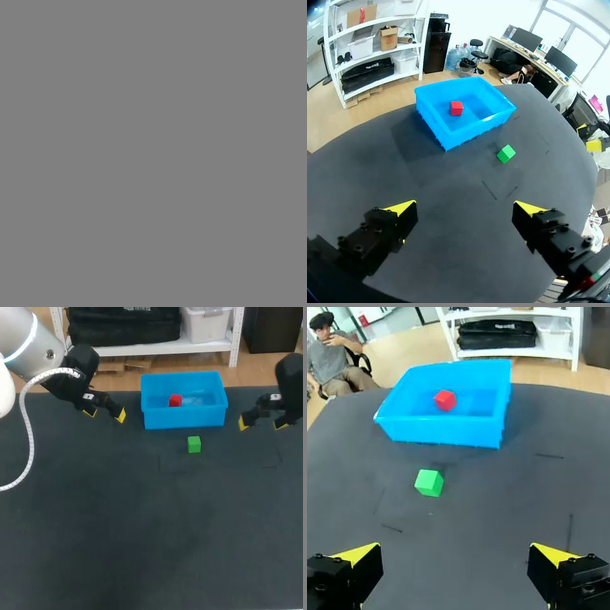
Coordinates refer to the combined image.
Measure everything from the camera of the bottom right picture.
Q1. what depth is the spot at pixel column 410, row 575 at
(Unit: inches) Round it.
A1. 10 in, roughly.

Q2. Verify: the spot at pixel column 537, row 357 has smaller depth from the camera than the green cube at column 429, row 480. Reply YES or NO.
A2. NO.

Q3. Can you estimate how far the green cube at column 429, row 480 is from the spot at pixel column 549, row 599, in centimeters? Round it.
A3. Around 24 cm.

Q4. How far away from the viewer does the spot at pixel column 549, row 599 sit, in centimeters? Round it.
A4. Roughly 7 cm from the viewpoint.

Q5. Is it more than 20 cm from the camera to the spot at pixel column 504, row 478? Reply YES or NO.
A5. YES.

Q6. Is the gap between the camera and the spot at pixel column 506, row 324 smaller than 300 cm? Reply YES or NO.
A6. YES.

